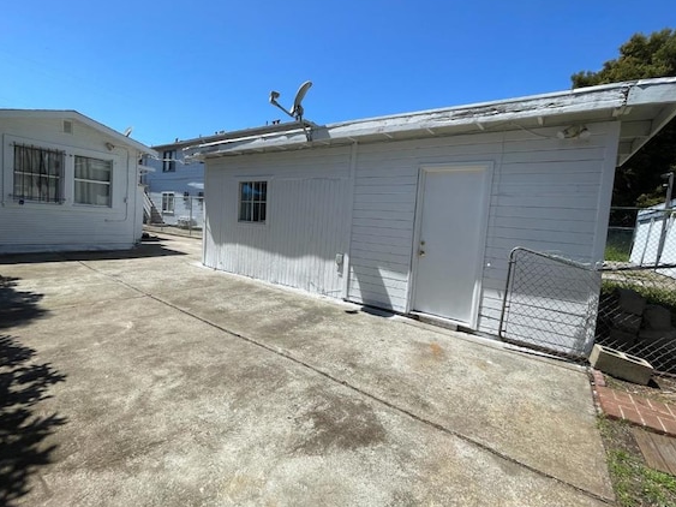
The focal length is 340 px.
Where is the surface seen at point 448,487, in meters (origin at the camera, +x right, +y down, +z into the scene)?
(0.61, 1.28, 1.93)

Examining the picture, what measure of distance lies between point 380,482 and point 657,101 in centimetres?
400

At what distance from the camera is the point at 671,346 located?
3.90 m

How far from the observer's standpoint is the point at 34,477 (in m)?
1.82

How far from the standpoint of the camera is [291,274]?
651cm

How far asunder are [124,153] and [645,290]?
44.9 feet

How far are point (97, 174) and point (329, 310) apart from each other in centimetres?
906

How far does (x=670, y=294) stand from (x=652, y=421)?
5813mm

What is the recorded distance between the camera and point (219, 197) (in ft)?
25.5

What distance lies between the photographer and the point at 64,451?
79.4 inches

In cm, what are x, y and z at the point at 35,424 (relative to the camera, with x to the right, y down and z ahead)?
(-197, 111, 223)

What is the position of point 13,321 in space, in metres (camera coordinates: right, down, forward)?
(-3.85, 0.80, 4.03)

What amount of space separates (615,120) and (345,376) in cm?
383

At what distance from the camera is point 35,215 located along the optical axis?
8.88 m

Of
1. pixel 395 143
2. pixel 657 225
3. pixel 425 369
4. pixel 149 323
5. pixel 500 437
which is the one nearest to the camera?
pixel 500 437

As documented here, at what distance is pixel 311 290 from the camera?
621 cm

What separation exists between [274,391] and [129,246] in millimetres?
10274

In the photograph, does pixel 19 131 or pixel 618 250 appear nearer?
pixel 19 131

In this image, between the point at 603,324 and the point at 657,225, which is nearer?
the point at 603,324

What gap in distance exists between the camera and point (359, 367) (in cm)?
339

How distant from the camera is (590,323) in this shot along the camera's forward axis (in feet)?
12.6

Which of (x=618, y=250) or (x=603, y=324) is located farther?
(x=618, y=250)

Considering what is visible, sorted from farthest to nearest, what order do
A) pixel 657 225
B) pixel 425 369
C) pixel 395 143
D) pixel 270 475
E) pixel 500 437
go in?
pixel 657 225 > pixel 395 143 > pixel 425 369 > pixel 500 437 > pixel 270 475
